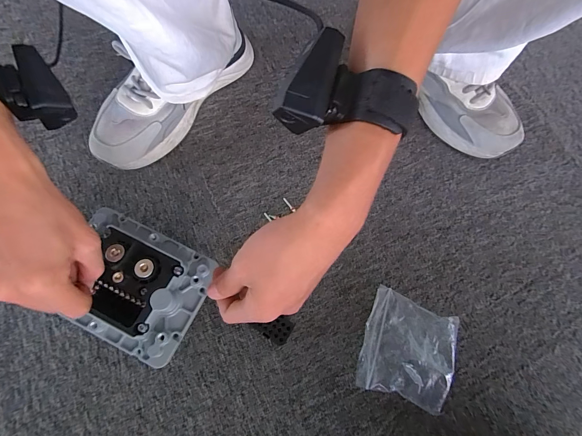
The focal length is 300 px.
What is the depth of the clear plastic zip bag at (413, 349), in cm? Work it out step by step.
Edge pixels: (398, 292), (363, 390)
Actual span ≈ 11.4 cm
Apparent span = √((398 − 363)² + (390 − 292)²) = 104 px
Depth = focal length × actual span ÷ apparent span = 300 × 11.4 ÷ 104 = 32.9 cm
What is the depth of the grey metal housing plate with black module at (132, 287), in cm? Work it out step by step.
Edge pixels: (89, 220), (210, 281)
Actual span ≈ 13.8 cm
Apparent span = √((210 − 89)² + (281 − 220)²) = 136 px
Depth = focal length × actual span ÷ apparent span = 300 × 13.8 ÷ 136 = 30.4 cm
